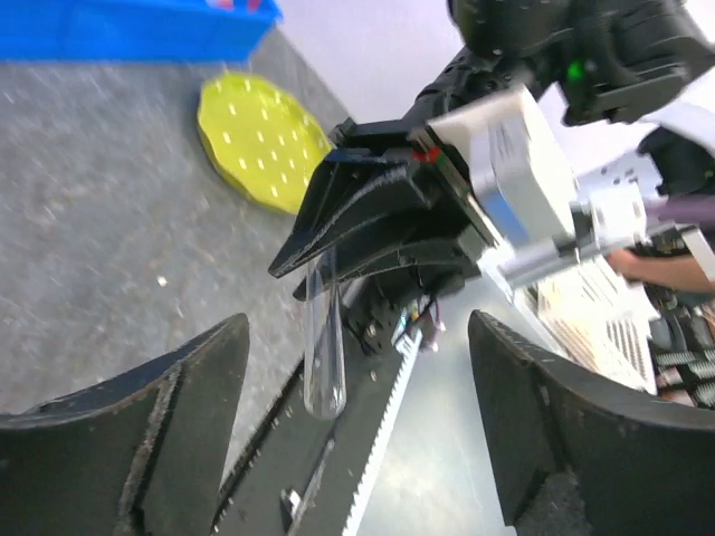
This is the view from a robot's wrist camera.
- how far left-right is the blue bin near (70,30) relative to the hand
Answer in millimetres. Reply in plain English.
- I'd say 254 millimeters to the left.
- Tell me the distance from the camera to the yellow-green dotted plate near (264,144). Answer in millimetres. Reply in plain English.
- The yellow-green dotted plate sits about 538 millimeters away.
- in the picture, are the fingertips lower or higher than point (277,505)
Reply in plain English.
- In the picture, the fingertips appear higher than point (277,505).
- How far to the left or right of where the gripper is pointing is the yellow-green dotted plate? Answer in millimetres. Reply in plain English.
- Best guess: 120 millimeters to the left.
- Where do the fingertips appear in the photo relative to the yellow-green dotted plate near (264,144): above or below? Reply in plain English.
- The fingertips appear below the yellow-green dotted plate near (264,144) in the photo.
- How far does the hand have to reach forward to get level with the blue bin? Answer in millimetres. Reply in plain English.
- 322 millimeters or so.
